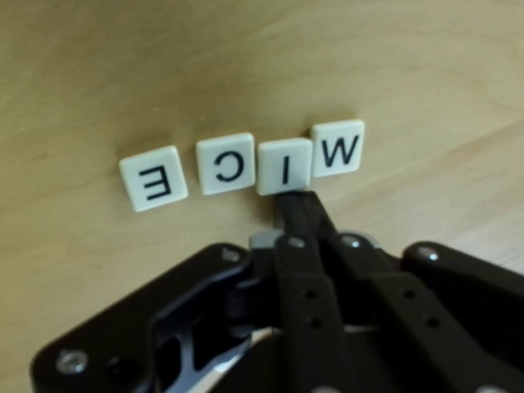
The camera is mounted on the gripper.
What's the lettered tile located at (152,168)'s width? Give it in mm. 18
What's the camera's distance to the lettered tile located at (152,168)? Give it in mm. 146
